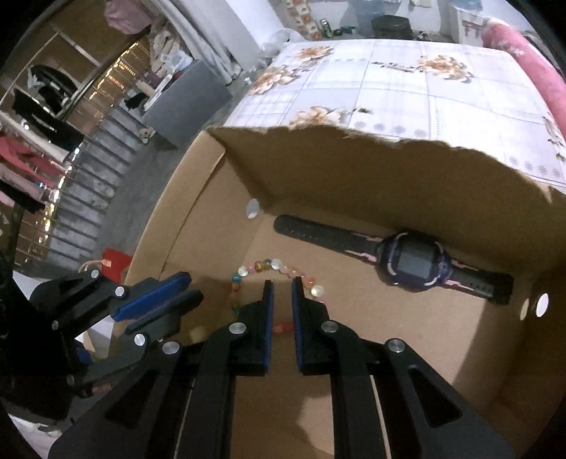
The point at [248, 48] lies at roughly 121.3cm from the camera.
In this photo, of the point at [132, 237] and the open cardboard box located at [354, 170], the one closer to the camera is the open cardboard box located at [354, 170].
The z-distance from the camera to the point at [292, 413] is 14.9cm.
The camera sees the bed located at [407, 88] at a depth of 21.6cm.
